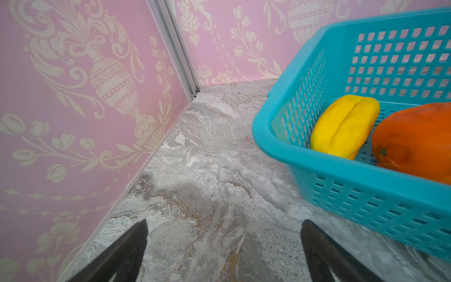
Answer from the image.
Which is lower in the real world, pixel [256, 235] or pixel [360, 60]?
Pixel [256, 235]
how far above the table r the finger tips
8.6cm
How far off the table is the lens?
18.3cm
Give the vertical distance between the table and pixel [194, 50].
8.4cm
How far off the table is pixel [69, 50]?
17.7cm
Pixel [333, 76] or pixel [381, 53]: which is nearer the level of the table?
Pixel [333, 76]
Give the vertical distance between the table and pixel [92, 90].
12.0cm
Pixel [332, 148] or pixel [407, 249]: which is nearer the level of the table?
Pixel [407, 249]
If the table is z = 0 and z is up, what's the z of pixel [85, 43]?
17.8cm
